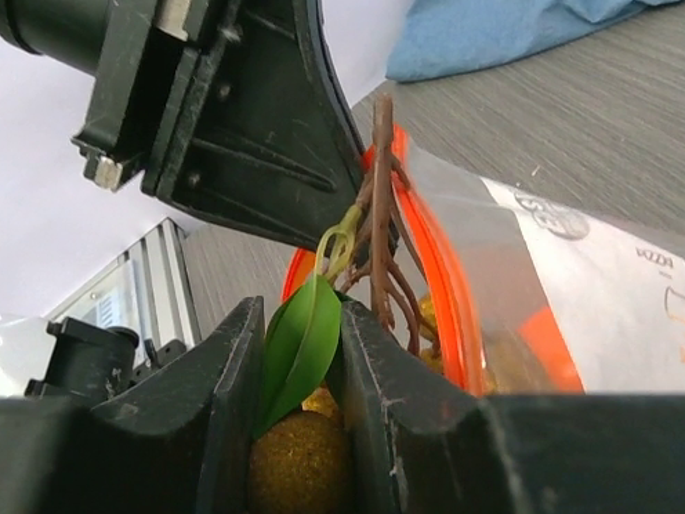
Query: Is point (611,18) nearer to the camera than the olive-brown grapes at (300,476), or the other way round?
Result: the olive-brown grapes at (300,476)
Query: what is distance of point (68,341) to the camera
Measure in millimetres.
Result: about 375 millimetres
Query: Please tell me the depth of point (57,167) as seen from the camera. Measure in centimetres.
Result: about 60.7 centimetres
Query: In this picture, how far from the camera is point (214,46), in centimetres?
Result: about 14.6 centimetres
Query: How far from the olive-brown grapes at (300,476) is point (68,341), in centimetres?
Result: about 32.8 centimetres
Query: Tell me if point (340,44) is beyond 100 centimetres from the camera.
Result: no
